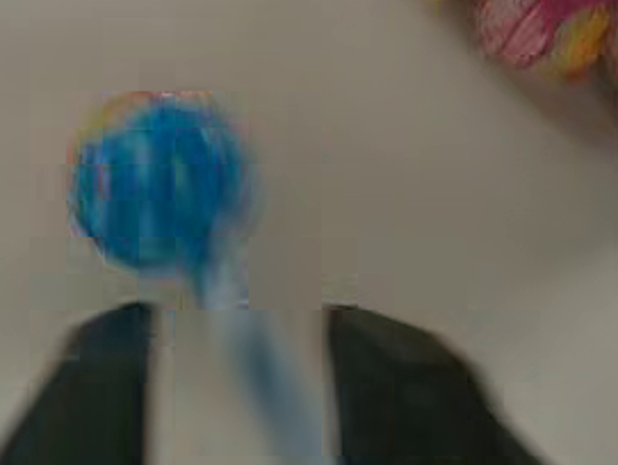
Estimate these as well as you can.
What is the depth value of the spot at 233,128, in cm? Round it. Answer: 16
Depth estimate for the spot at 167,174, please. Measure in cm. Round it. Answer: 13
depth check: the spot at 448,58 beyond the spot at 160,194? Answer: yes
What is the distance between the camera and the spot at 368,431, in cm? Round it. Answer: 8
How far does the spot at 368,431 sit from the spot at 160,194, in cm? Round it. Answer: 6
